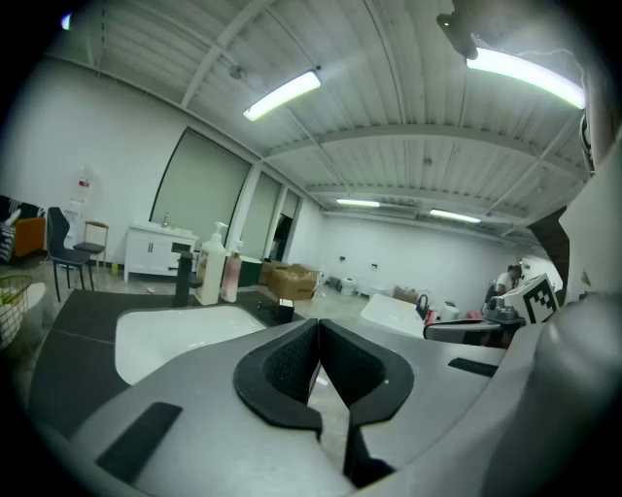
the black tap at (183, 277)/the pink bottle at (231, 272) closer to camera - the black tap
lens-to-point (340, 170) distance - 3.1 m
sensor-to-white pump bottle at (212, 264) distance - 0.4 m
